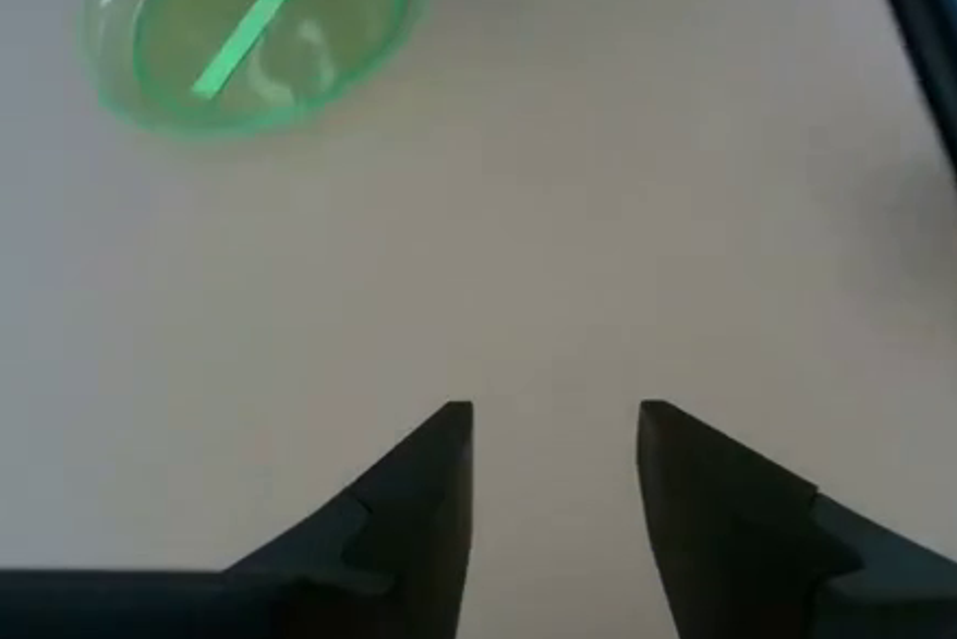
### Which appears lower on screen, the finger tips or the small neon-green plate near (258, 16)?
the finger tips

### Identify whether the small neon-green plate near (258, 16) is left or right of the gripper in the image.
left

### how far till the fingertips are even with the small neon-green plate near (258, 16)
9.3 in

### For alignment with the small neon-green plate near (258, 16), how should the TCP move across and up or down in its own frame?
4.4 in left, 2.7 in up

